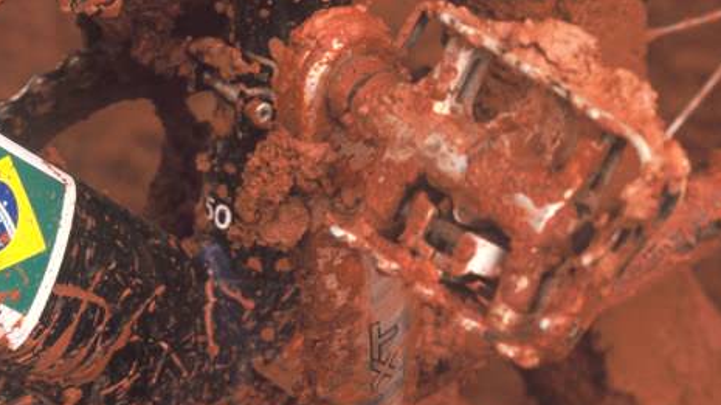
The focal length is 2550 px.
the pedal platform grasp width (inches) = 3.5
